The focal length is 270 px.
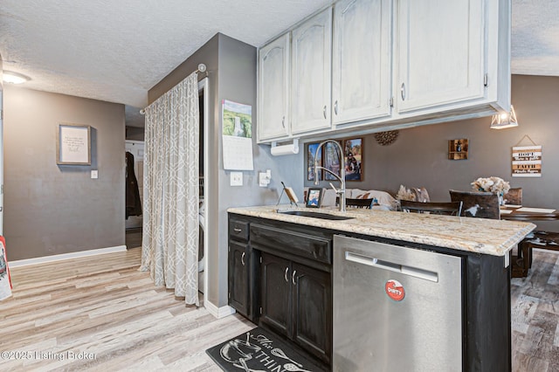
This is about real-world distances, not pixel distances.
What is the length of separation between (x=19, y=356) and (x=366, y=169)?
19.1 feet

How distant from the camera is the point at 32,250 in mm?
3768

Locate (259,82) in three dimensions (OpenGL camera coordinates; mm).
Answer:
(-182, 958, -2531)

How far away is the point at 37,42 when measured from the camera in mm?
2512

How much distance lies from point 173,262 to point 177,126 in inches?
54.8

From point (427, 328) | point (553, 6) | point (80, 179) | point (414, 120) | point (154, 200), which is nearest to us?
point (427, 328)

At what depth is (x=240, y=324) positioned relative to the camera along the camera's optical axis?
2213 mm

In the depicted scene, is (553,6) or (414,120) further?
(553,6)

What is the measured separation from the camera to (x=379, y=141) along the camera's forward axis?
5859mm

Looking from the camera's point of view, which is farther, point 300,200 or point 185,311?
point 300,200

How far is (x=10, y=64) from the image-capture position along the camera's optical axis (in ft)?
9.69

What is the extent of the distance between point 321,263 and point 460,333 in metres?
0.71

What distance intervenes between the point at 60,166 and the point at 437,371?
192 inches

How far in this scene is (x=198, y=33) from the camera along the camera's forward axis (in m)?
2.36

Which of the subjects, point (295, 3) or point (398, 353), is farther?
point (295, 3)

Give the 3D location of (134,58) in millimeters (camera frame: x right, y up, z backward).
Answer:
(-1511, 1320, -2840)

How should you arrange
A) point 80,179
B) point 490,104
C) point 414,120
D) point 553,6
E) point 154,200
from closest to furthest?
point 490,104 → point 414,120 → point 553,6 → point 154,200 → point 80,179

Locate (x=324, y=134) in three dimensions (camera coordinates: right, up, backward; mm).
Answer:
(356, 412, -2166)

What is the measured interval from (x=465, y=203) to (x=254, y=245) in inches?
96.7

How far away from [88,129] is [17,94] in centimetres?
86

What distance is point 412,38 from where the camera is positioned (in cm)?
150

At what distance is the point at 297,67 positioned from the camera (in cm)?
219

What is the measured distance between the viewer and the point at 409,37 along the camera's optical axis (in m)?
1.51
